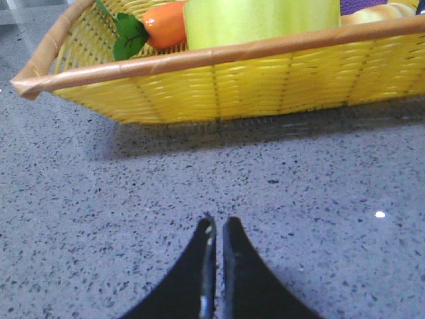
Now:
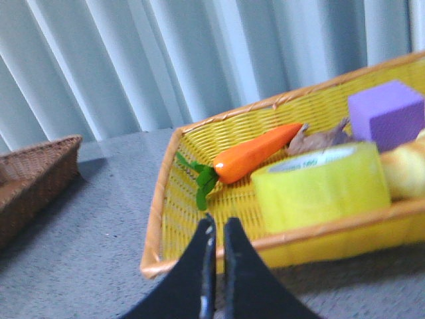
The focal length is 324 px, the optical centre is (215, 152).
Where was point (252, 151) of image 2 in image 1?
hidden
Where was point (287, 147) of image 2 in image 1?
hidden
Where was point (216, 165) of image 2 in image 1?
[146, 21]
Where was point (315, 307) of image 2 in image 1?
[238, 157]
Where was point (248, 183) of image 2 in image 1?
[184, 50]
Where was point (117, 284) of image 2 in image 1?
[0, 135]
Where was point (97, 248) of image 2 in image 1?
out of view
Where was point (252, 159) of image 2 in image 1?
hidden
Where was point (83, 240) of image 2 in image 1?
out of view
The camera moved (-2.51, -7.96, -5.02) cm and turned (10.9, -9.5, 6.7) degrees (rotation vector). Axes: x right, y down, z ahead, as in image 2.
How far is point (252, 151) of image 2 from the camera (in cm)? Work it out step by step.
Same point in image 1: hidden, so can't triangulate
Depth ~ 41.5 cm
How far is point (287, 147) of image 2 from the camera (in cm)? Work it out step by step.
Same point in image 1: hidden, so can't triangulate
Depth ~ 43.6 cm
